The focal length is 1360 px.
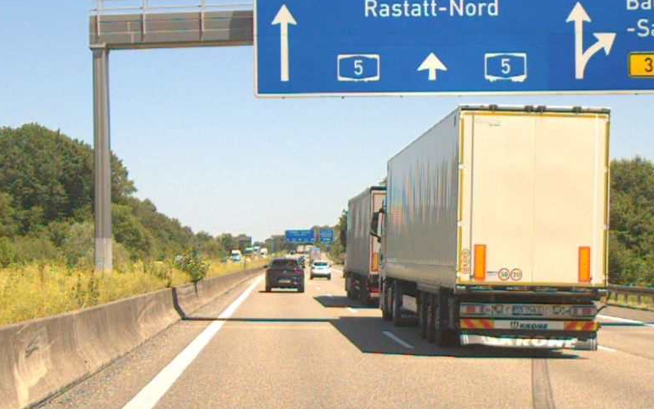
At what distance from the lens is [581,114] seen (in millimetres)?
21717

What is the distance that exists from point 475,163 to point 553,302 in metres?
3.89

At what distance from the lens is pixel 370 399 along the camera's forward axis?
15.4m

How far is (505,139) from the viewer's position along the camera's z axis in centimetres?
2162

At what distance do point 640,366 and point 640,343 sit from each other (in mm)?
6362

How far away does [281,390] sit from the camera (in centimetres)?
1612

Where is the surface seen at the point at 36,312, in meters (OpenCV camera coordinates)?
(-3.52, 1.25, 16.41)

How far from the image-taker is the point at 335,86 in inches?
1370

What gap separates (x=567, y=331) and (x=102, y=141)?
16.6 metres

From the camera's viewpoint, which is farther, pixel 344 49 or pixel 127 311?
pixel 344 49

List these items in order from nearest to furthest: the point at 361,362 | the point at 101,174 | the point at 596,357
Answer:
the point at 361,362, the point at 596,357, the point at 101,174

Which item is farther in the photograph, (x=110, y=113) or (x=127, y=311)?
(x=110, y=113)

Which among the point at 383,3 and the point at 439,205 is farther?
the point at 383,3

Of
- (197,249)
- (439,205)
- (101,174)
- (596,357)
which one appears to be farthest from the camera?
(197,249)

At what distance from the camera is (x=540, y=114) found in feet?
71.1

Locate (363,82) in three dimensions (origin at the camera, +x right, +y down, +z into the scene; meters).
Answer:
(0.94, -2.95, 34.80)

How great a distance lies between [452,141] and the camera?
23.7 meters

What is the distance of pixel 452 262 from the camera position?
23.6 meters

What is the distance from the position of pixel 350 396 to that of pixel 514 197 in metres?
7.04

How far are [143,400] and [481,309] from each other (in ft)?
27.3

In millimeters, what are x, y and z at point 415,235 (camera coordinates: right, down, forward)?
(1903, 635, 29312)

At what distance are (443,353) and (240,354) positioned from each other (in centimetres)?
342

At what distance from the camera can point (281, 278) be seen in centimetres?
6681
